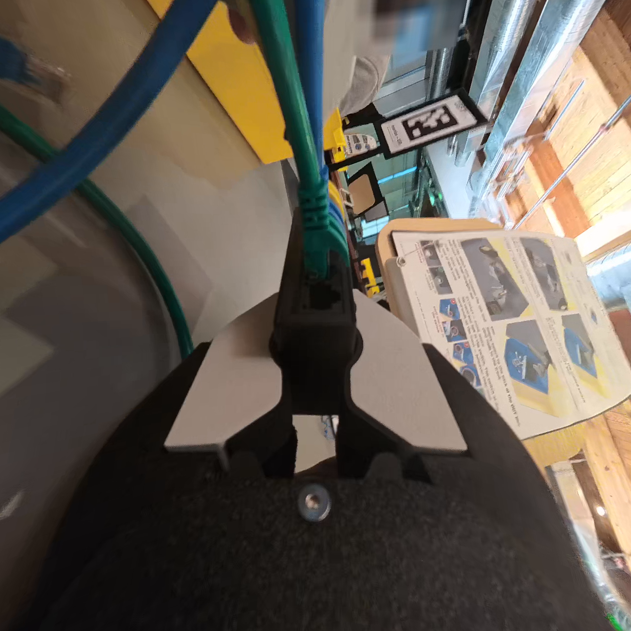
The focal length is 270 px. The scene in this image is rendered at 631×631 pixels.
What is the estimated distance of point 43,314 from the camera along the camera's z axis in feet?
0.27

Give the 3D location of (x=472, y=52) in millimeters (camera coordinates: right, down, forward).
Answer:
(2377, -4006, 4090)

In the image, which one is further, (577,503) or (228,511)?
(577,503)

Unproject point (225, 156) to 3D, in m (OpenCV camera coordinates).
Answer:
(-0.079, -0.140, 0.239)

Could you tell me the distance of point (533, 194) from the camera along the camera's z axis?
4254 mm

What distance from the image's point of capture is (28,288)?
3.14 inches

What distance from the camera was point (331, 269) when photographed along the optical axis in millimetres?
93

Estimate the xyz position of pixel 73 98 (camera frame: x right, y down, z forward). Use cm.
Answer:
(-9.7, -8.7, 10.9)

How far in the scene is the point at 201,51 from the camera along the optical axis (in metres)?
0.21

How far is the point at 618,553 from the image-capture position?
3792 millimetres

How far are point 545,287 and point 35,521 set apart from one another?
55.5 cm

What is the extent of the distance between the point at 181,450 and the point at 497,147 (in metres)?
5.06

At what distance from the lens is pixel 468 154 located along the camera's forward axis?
4.80 meters

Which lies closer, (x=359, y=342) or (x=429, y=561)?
(x=429, y=561)

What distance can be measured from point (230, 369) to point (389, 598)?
0.06m

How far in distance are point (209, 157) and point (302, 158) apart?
0.18 metres

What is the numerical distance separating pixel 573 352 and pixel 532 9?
449.7cm

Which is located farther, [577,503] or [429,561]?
[577,503]

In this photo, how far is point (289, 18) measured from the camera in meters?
0.06

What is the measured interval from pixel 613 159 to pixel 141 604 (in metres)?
4.56

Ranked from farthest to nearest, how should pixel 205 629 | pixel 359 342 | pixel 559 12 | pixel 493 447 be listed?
pixel 559 12
pixel 359 342
pixel 493 447
pixel 205 629

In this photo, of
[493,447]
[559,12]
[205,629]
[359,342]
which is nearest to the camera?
[205,629]

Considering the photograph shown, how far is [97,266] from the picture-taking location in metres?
0.10
